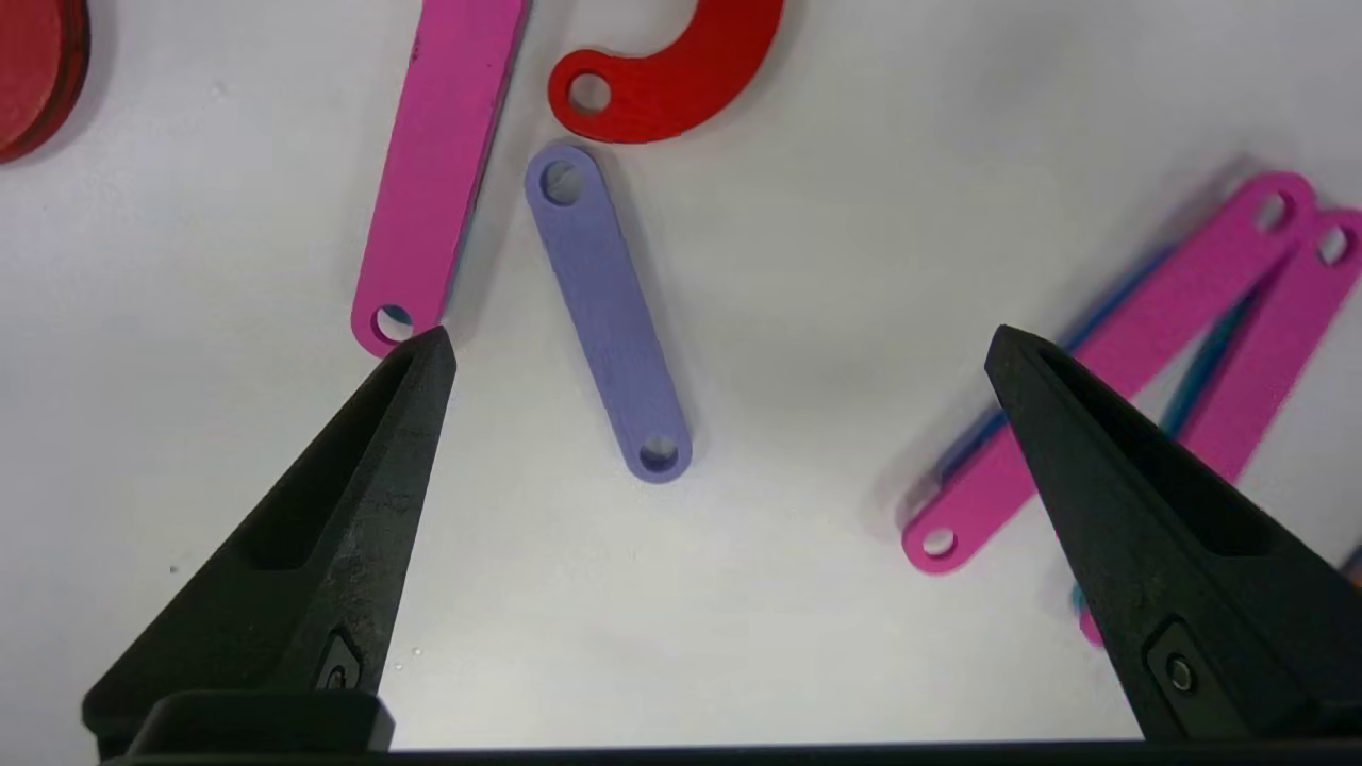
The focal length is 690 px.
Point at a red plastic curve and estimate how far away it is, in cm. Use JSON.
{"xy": [674, 86], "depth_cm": 15.2}
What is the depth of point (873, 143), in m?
0.165
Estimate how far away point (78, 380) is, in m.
0.173
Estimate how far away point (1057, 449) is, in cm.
10.0
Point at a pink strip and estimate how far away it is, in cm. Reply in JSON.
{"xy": [465, 44], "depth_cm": 14.4}
